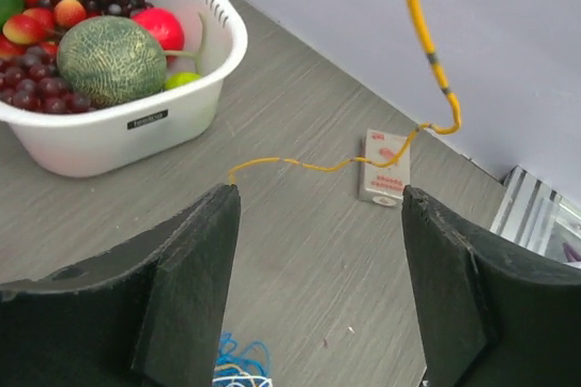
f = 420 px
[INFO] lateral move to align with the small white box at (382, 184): 0.08 metres right
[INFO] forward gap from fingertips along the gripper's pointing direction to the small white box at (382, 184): 0.25 metres
